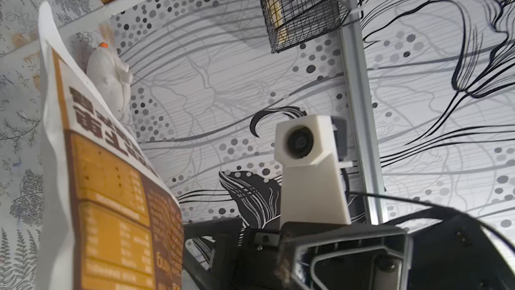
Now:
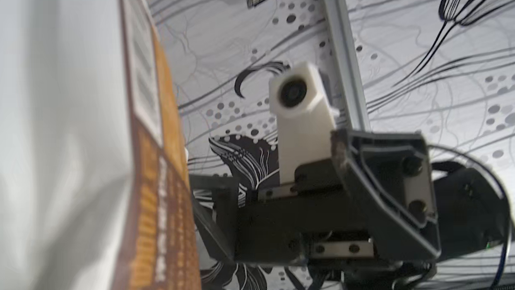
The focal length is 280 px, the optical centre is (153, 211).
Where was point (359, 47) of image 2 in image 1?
[375, 104]
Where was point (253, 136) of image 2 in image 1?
[265, 175]
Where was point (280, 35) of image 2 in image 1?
[299, 82]
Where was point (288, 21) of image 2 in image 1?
[308, 71]
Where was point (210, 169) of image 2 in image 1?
[217, 203]
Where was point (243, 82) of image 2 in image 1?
[258, 122]
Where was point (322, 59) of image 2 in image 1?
[338, 110]
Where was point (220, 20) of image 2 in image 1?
[241, 61]
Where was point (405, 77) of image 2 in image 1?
[418, 137]
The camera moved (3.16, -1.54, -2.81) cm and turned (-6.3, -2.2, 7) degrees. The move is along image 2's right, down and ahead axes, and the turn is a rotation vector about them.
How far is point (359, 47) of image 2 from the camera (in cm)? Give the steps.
In image 1: (375, 104)
Lens distortion: small, but non-square pixels can throw off triangulation
Estimated depth ≈ 53.2 cm
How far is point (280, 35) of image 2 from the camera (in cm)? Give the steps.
In image 1: (299, 82)
Lens distortion: small, but non-square pixels can throw off triangulation
Estimated depth ≈ 56.9 cm
